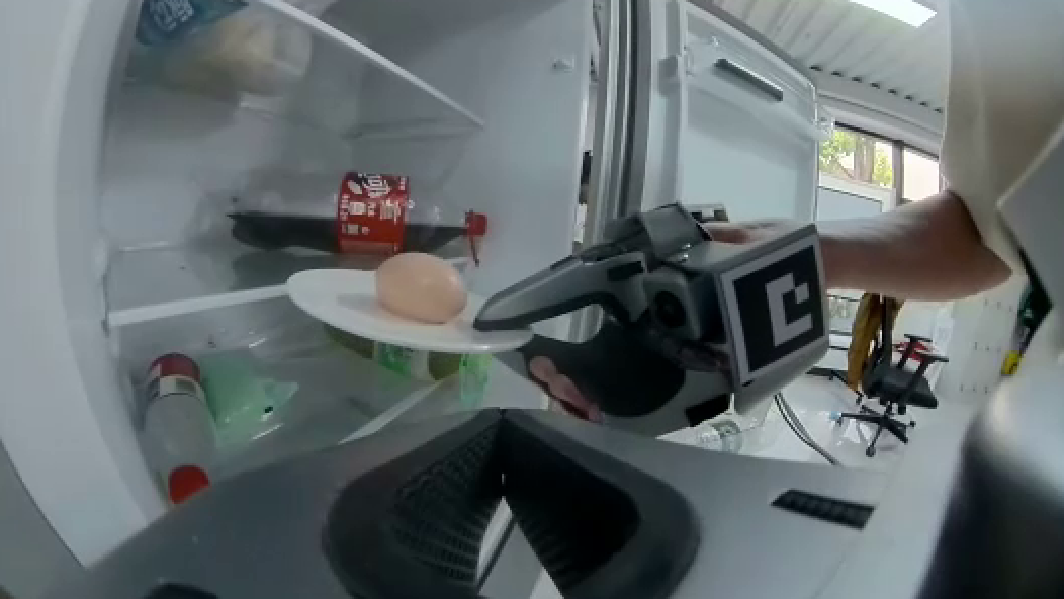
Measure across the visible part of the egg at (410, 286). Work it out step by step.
Real span ≈ 5.5 cm
Endpoints: (376, 282), (468, 293)
Apparent span = sqrt((468 - 376)^2 + (293 - 282)^2) = 93 px
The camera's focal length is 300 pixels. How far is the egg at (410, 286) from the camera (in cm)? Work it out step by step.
Depth = focal length * real span / apparent span = 300 * 5.5 / 93 = 17.7 cm
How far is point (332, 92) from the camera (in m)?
0.461
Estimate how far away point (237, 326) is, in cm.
36.4
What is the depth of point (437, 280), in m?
0.176
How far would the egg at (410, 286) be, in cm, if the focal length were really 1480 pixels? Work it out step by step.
Depth = focal length * real span / apparent span = 1480 * 5.5 / 93 = 87.5 cm
